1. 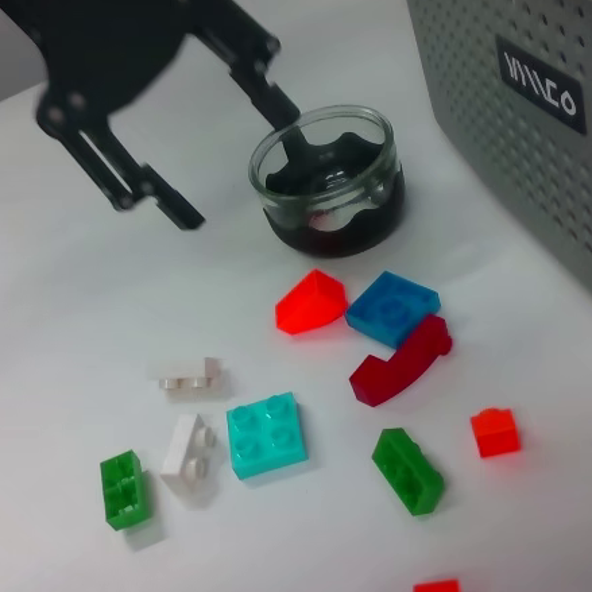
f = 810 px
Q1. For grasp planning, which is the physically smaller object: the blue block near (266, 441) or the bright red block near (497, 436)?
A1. bright red block

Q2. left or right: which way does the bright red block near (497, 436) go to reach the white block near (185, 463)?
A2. left

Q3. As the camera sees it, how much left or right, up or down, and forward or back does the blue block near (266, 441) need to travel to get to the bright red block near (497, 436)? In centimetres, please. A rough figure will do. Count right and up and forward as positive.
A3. 9, 1, -4

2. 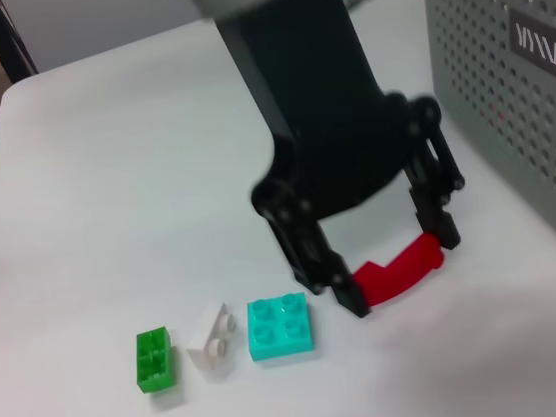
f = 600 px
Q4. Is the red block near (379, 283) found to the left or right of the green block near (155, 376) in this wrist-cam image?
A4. right

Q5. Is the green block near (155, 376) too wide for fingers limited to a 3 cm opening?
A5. Nope

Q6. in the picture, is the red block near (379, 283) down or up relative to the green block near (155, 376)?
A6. up

